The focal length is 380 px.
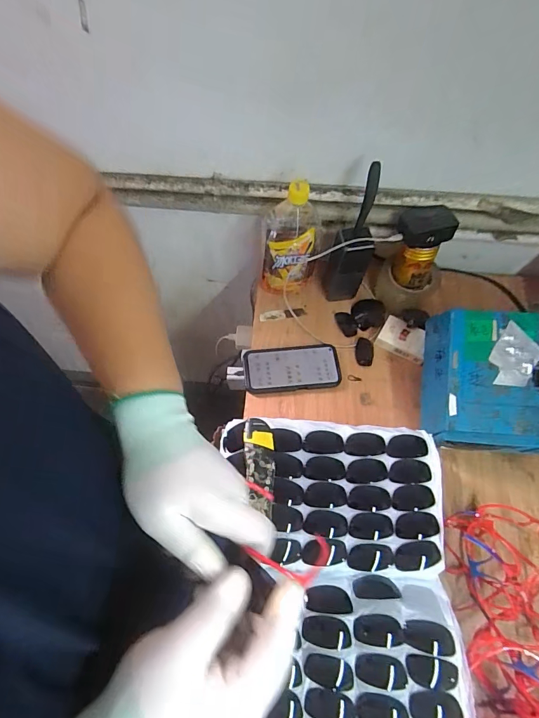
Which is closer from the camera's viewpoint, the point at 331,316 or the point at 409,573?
the point at 409,573

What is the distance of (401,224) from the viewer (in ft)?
2.375

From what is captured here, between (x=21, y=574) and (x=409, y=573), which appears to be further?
(x=409, y=573)

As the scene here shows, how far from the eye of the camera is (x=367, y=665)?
41.3 centimetres

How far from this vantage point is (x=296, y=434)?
0.523 m

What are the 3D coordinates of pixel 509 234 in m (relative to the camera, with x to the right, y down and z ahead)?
(0.405, -0.198, 0.758)

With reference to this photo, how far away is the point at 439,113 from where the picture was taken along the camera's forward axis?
0.649m

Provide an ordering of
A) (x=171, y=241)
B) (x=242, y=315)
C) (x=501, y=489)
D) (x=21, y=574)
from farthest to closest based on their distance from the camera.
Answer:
(x=242, y=315), (x=171, y=241), (x=501, y=489), (x=21, y=574)

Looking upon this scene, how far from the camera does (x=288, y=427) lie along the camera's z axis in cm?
52.7

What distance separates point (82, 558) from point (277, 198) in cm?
62.4

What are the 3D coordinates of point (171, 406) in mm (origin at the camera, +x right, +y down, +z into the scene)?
(-76, 39, 280)

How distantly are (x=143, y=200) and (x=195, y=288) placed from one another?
26.4cm

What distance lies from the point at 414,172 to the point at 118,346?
661 millimetres

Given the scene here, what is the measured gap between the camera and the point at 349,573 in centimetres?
45.6

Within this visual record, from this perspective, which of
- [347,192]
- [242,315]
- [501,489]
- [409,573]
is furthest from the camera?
[242,315]

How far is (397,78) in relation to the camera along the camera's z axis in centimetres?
58.1

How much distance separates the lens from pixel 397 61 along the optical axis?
55.1cm

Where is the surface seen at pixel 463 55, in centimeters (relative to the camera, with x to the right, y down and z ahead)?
(22.1, -34.5, 55.2)

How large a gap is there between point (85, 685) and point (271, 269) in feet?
2.045

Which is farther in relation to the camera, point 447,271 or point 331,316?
point 447,271

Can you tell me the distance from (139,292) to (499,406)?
0.520 meters

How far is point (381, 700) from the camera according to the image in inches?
15.16

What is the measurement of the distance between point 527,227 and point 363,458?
508 mm
